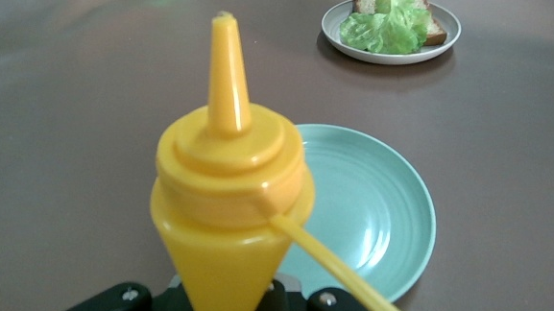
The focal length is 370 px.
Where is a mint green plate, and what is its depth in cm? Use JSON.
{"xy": [373, 214], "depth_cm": 32.6}
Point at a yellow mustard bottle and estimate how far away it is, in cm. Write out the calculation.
Location: (231, 166)
Endpoints: (156, 155), (305, 220)
Span in the image = sqrt((305 - 156)^2 + (220 - 155)^2) = 163 px
Actual span: about 3.9 cm
Distance from the camera = focal length * actual span / span in the image = 370 * 3.9 / 163 = 8.9 cm
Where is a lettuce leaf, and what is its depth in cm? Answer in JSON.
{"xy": [396, 31], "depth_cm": 49.9}
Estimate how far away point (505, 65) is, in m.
0.494
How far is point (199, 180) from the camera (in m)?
0.084
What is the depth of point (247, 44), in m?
0.584
